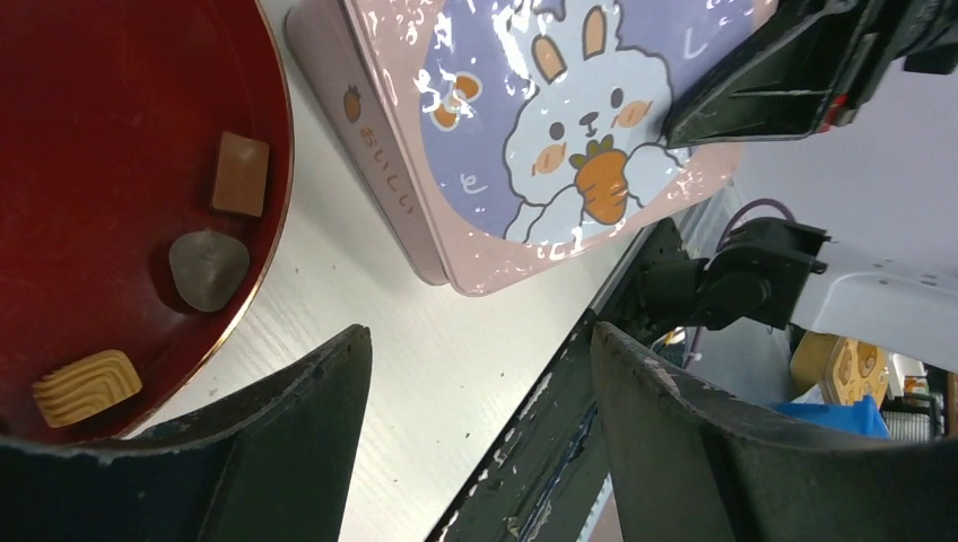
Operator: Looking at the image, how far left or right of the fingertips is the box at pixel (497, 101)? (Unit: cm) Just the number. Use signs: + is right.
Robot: +0.7
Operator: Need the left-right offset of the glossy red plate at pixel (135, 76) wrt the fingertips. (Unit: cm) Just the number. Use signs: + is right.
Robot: -15.1
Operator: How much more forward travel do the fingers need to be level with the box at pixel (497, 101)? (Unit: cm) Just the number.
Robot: 10.6
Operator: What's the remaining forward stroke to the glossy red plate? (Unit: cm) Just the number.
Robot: 12.1
